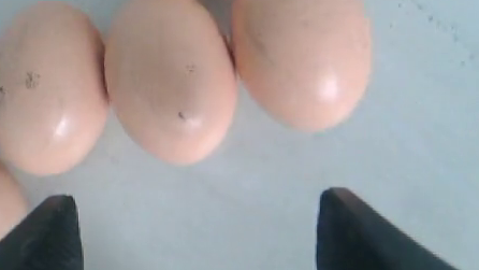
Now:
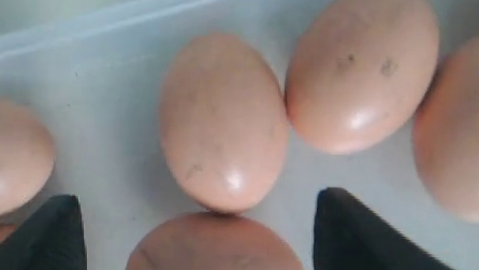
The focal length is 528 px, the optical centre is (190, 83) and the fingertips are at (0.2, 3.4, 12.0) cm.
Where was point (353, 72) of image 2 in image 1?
[9, 99]
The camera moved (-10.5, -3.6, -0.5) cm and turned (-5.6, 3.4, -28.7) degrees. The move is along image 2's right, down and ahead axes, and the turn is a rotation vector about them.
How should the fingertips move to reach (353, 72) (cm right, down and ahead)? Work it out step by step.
In image 1: (9, 99)
Lens distortion: small
Corrected for the turn = (9, 99) rotated by (5.6, -3.4, 28.7) degrees = (0, -51)
Disparity in x = 0 - 353 = -353 px
Pixels from centre = 0 - 190 = -190 px
Depth = (focal length × move right - pixels from centre × move ahead) / disparity = (528 × (-10.5) - (-190) × (-0.5)) / (-353) = (-5544 - 95) / (-353) = -5639 / (-353) = 16.0 cm
Right of the camera = (x - centre x) × depth / focal length = (353 - 190) × 16.0 / 528 = 4.9 cm
Down from the camera = (y - centre y) × depth / focal length = (72 - 83) × 16.0 / 528 = -0.3 cm
From the fingertips = (right, down, depth) - fingertips = (4.9, -0.3, 16.0) - (0.2, 3.4, 12.0) = (4.7, -3.7, 4.0) cm
Between the fingers? no
